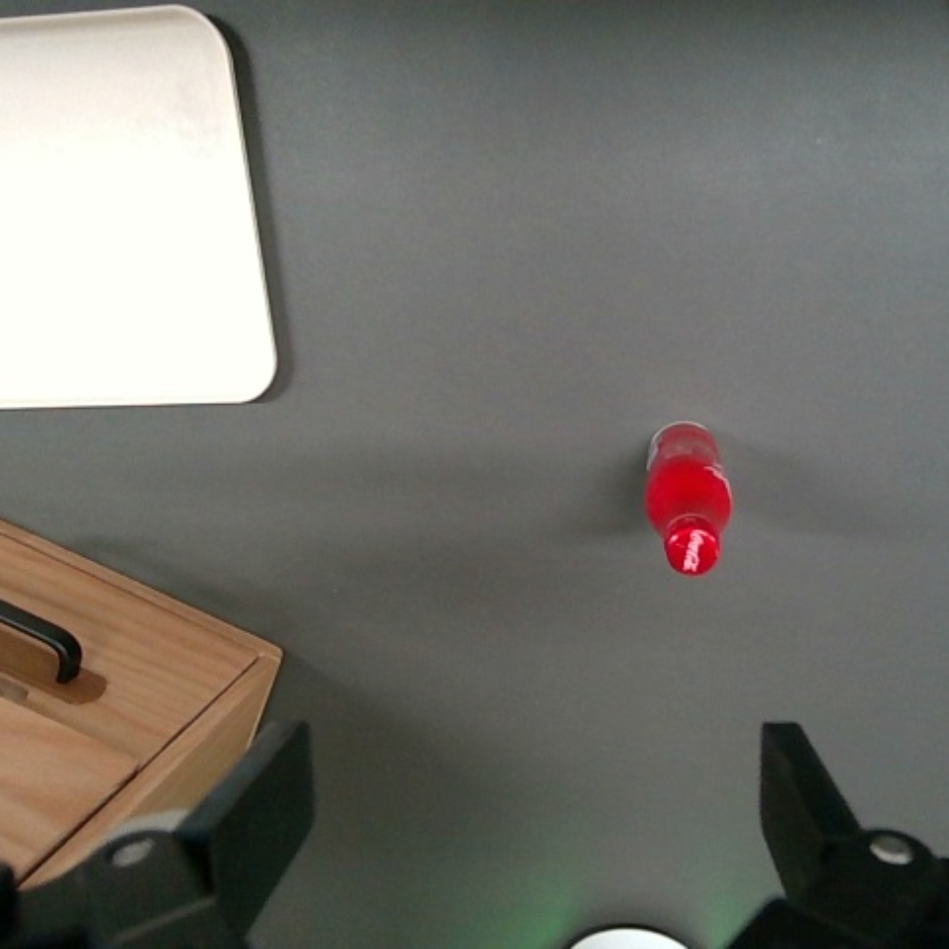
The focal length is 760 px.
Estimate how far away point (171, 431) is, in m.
0.604
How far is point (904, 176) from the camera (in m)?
0.497
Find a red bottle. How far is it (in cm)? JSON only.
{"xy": [687, 493], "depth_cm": 43.2}
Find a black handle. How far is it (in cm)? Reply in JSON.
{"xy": [48, 633], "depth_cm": 51.0}
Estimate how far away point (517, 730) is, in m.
0.648
